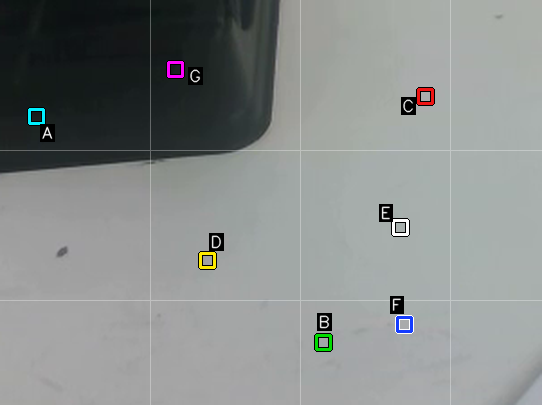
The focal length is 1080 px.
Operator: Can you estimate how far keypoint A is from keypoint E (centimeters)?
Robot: Around 12.8 centimetres.
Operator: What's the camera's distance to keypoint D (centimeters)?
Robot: Estimated at 32.4 centimetres.
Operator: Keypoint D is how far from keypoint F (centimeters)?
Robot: Roughly 6.5 centimetres.
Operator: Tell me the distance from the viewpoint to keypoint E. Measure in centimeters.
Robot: 32.3 centimetres.
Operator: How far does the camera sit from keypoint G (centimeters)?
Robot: Somewhere near 36.7 centimetres.
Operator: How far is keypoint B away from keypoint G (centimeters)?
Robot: It comes to 12.0 centimetres.
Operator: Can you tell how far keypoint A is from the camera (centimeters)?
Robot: About 36.6 centimetres from the camera.
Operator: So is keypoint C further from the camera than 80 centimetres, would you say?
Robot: No.
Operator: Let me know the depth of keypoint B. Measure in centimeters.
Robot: Its depth is about 29.2 centimetres.
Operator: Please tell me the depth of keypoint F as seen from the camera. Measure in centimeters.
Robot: Approximately 29.3 centimetres.
